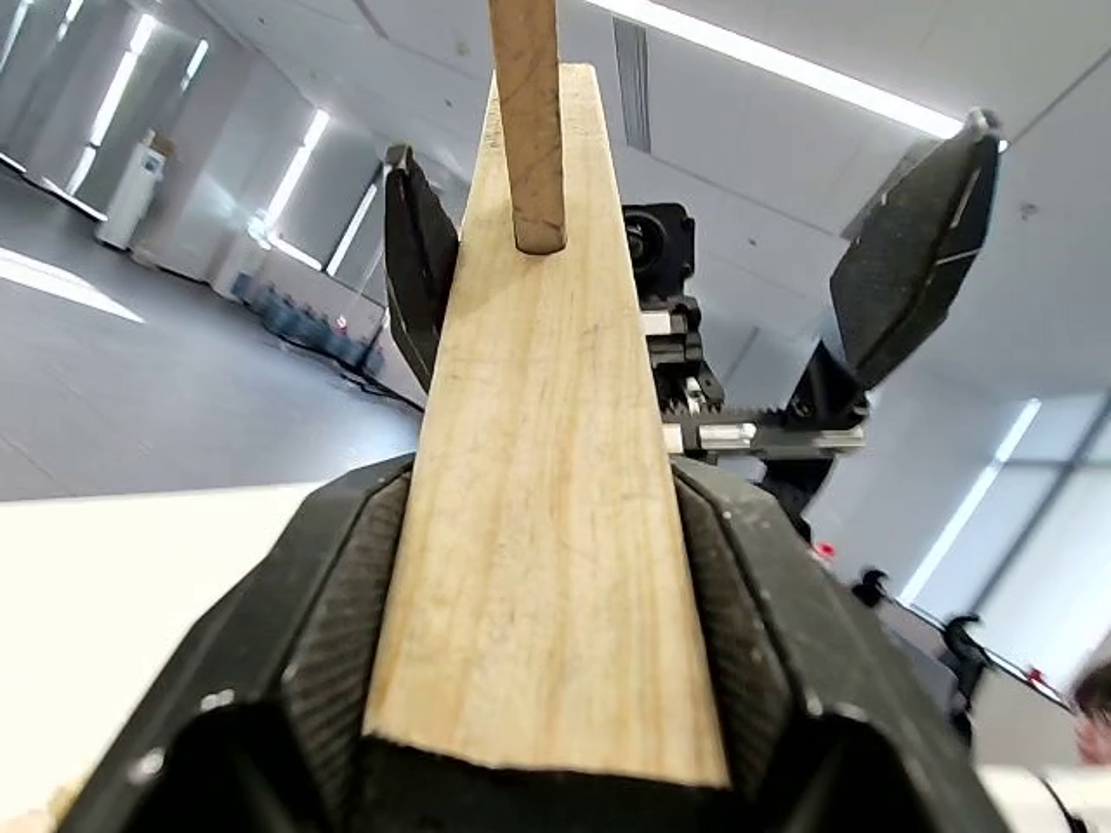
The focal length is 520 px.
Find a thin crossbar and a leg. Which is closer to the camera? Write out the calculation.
Thin crossbar: at (526, 120), depth ≈ 10.0 cm
Leg: at (547, 486), depth ≈ 7.9 cm
Depths: 7.9 < 10.0
Closer to the camera: leg
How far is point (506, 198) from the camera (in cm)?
12.6
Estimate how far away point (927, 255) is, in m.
0.110
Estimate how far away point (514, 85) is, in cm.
9.6
